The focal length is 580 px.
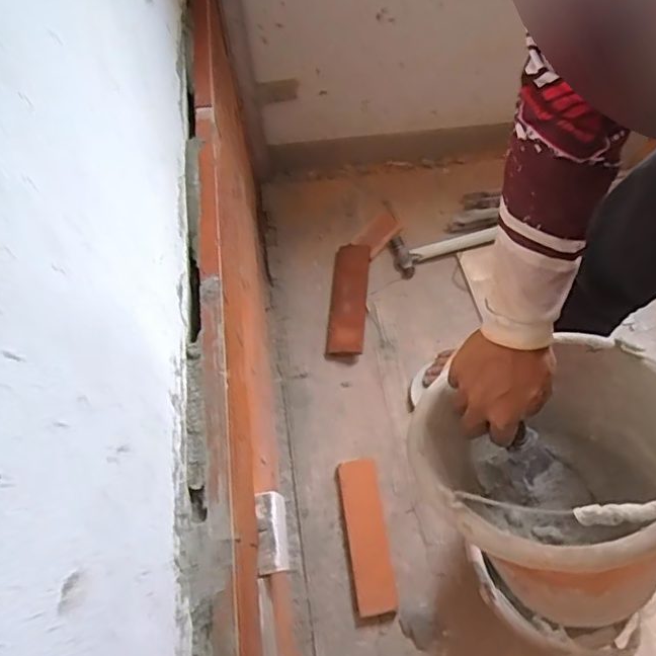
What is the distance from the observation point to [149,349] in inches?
17.40

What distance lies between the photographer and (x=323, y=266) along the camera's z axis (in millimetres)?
1192

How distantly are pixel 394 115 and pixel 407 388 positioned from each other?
1.842 feet

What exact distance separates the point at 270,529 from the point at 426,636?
0.425 m

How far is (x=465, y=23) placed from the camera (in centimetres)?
98.7

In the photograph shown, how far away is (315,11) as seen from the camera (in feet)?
2.833

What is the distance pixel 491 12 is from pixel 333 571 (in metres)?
1.014

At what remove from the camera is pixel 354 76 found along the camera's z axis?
104.9 cm

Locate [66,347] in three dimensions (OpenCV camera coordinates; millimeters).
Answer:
(-128, 8, 302)

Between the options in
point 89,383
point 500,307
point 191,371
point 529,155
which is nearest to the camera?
point 89,383

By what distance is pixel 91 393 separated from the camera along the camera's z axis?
1.067 ft

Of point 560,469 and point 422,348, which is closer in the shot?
point 560,469

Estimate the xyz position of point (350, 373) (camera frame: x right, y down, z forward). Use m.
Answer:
(0.047, 0.081, 1.109)

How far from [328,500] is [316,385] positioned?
20.0 centimetres

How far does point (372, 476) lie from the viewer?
1.049 m

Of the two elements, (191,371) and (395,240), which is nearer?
(191,371)

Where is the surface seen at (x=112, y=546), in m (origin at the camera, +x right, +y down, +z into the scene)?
(-0.115, 0.116, 0.342)

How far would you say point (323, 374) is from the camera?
1115 mm

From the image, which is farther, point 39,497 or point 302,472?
point 302,472

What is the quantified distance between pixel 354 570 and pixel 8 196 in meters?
0.880

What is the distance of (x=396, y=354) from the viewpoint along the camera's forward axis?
44.56 inches

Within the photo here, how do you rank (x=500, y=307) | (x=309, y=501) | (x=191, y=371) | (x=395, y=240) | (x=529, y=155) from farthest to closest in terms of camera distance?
(x=395, y=240)
(x=309, y=501)
(x=191, y=371)
(x=500, y=307)
(x=529, y=155)

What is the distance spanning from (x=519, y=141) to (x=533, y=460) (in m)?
0.338
